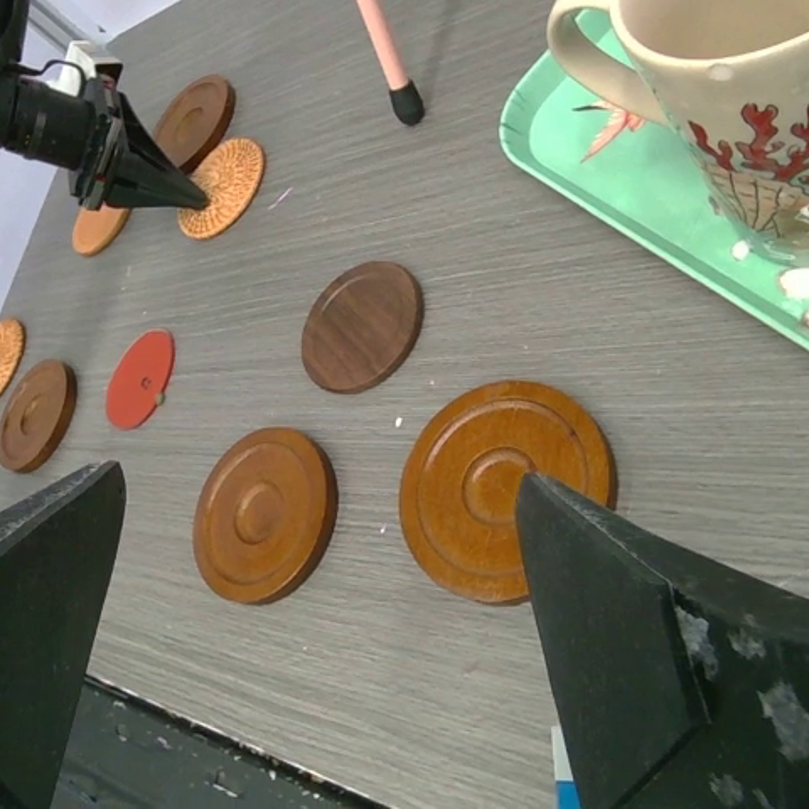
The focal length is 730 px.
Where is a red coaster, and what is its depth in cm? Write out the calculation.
Pixel: (147, 363)
Edges: (123, 429), (155, 331)
Size in the image = sqrt((155 - 123)^2 + (429 - 331)^2) = 103 px
Actual size: about 8.5 cm
Distance = focal length * actual size / size in the image = 730 * 8.5 / 103 = 60.2 cm
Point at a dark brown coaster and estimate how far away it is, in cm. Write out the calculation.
Pixel: (366, 316)
Edges: (311, 378), (412, 277)
Size in the image = sqrt((412 - 311)^2 + (378 - 277)^2) = 143 px
Actual size: about 8.9 cm
Distance = focal length * actual size / size in the image = 730 * 8.9 / 143 = 45.4 cm
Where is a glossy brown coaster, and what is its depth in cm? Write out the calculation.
Pixel: (509, 430)
Edges: (423, 567), (577, 404)
Size in the image = sqrt((577 - 423)^2 + (567 - 404)^2) = 224 px
Actual size: about 10.8 cm
Distance = focal length * actual size / size in the image = 730 * 10.8 / 224 = 35.2 cm
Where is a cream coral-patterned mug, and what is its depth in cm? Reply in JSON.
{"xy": [798, 85], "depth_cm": 20.8}
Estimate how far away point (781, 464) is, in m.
0.288
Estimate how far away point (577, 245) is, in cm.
38.4
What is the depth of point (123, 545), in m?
0.531
